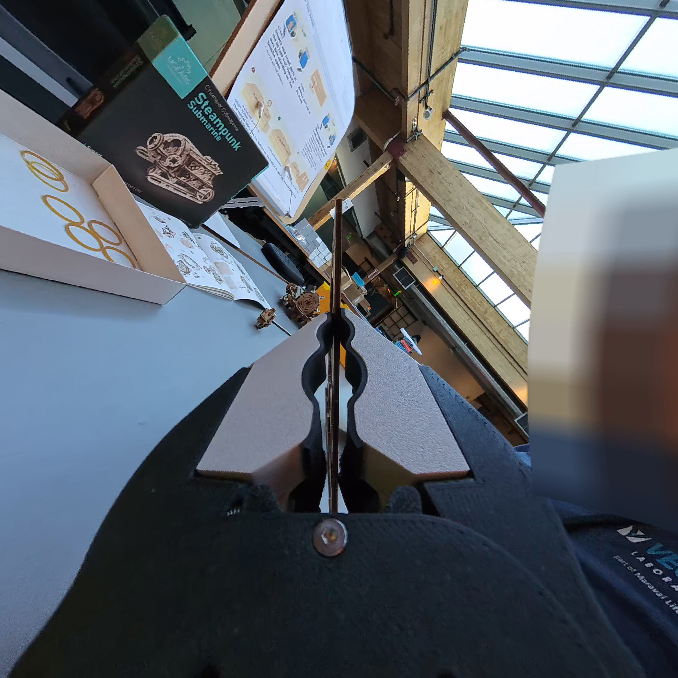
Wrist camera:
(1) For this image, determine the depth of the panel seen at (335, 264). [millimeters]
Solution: 141
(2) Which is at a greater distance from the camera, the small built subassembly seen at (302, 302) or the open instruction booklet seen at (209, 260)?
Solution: small built subassembly
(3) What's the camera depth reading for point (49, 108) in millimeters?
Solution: 337
